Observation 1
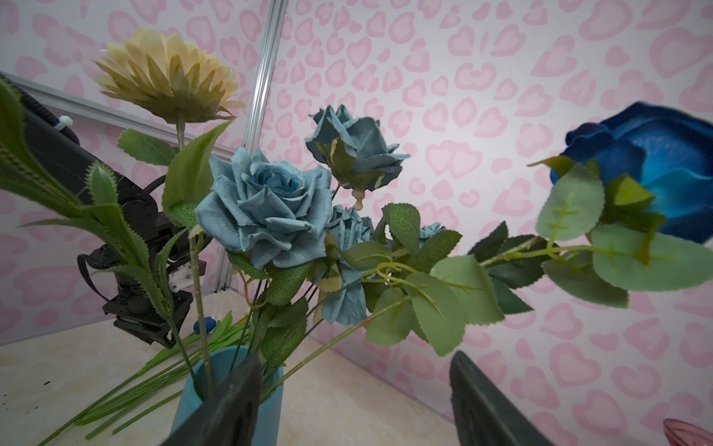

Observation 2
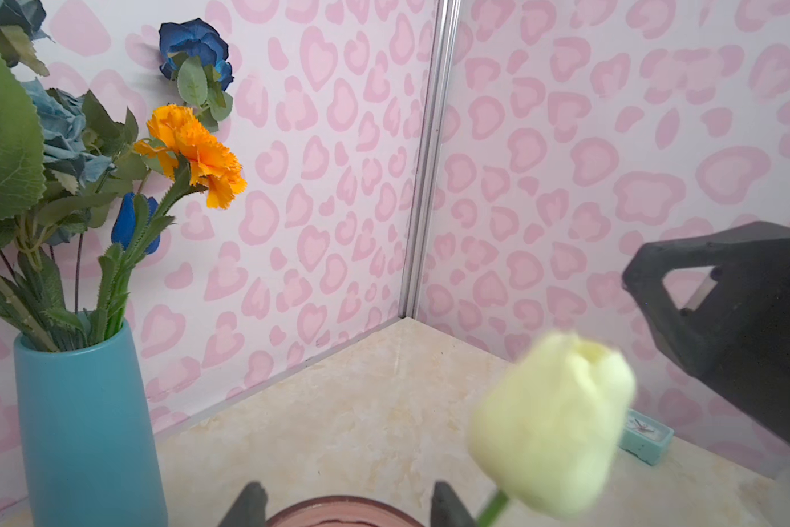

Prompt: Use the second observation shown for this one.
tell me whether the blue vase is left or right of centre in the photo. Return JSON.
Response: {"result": "left"}

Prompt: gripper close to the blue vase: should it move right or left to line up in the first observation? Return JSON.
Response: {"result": "left"}

